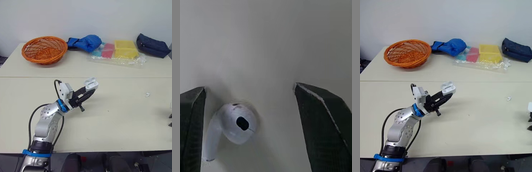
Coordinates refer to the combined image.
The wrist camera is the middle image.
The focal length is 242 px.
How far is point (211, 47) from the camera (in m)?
0.100
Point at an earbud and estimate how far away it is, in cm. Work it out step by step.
Position in the image: (233, 125)
Endpoints: (215, 111), (233, 143)
Size in the image = sqrt((233 - 215)^2 + (143 - 111)^2) = 37 px
Physical size: about 1.6 cm
Depth = focal length * physical size / size in the image = 242 * 1.6 / 37 = 10.5 cm
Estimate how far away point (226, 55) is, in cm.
10.0
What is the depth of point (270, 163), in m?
0.106
